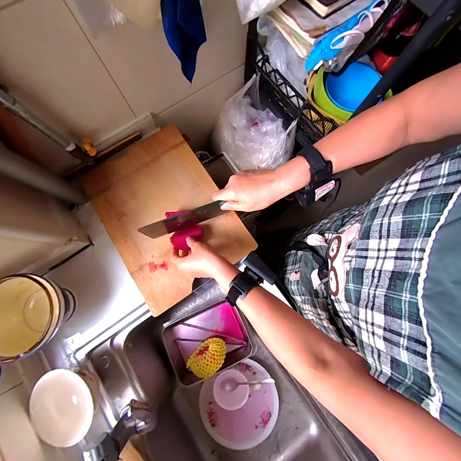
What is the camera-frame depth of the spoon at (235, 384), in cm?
59.8
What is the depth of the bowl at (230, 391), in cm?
61.0
